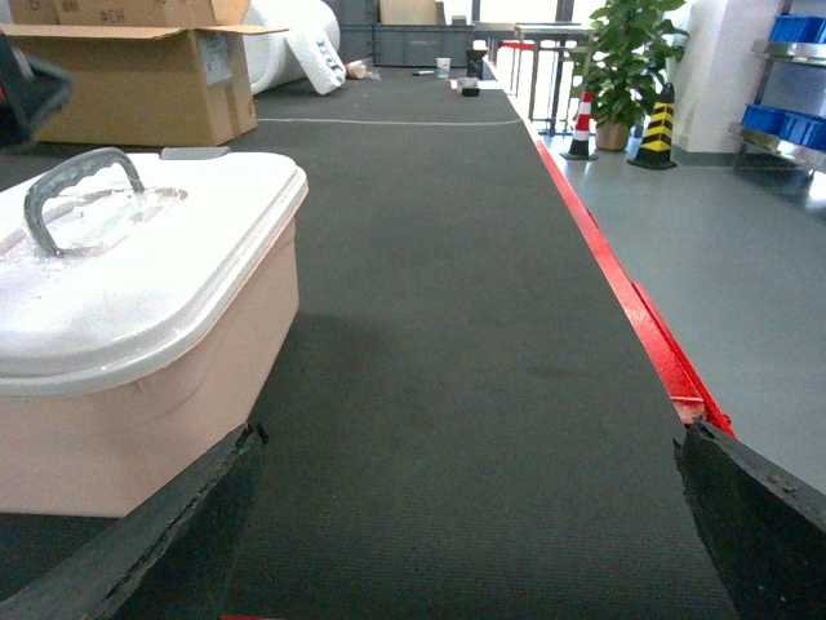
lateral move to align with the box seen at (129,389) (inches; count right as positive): -6.2
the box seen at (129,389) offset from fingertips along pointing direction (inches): 5.1
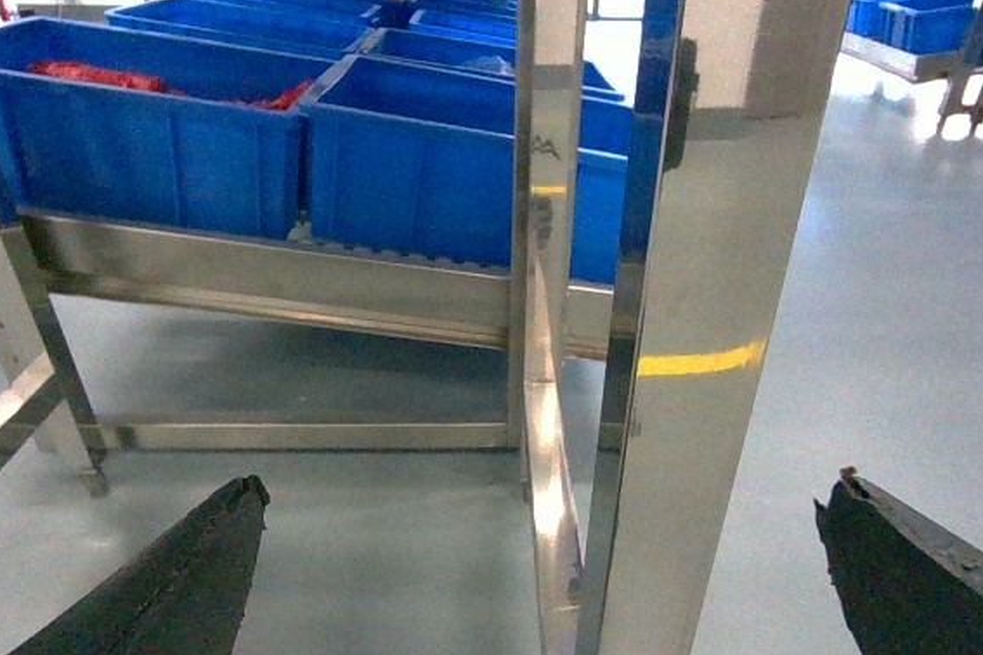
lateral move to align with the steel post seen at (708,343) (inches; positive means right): 2.2
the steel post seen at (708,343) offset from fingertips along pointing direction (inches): 3.9
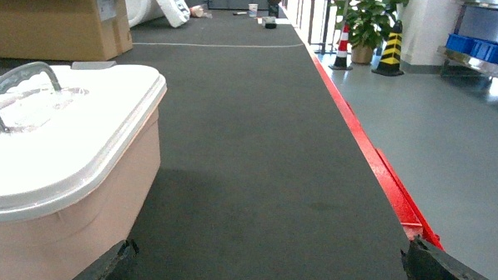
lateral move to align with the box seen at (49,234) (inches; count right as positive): -6.4
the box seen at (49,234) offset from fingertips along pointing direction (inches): 5.1
